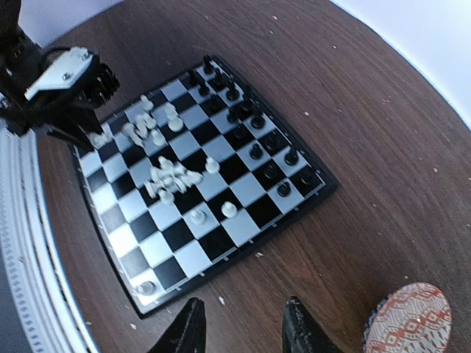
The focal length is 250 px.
Q1. Depth reading at the patterned bowl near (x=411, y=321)?
A1. 0.219 m.

Q2. Fingertips: closer than 0.09 m to the board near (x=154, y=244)? Return a boolean.
A2. False

Q3. How far apart sideways are the gripper tips and the patterned bowl, and in what direction?
A3. Right 0.209 m.

